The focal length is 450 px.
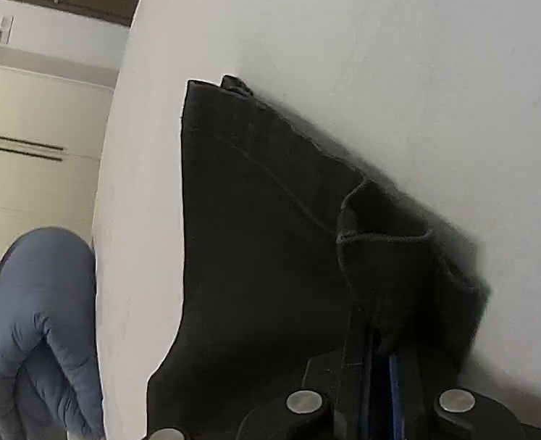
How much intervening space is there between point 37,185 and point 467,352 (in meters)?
2.535

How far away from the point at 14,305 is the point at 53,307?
0.108 metres

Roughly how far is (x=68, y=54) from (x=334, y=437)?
281.7 cm

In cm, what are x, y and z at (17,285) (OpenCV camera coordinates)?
(-68.0, 16.9, 104.7)

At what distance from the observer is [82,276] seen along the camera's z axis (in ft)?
3.853

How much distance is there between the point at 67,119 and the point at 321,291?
2.454 meters

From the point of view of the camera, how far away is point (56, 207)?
90.40 inches

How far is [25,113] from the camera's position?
7.014 ft

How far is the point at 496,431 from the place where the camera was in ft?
0.213

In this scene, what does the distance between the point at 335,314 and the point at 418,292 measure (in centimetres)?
4.1

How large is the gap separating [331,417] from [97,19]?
2.822m

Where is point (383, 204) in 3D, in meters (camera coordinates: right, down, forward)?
(0.032, -0.005, 0.126)

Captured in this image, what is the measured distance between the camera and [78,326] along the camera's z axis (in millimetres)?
1012

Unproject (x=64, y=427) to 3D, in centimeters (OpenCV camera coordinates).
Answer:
(-52.0, 47.7, 91.7)

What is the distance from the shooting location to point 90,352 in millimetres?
991

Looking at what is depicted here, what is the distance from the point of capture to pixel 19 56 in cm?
227.5

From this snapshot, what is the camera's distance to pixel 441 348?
0.104 meters

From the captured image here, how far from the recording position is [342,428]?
77 millimetres
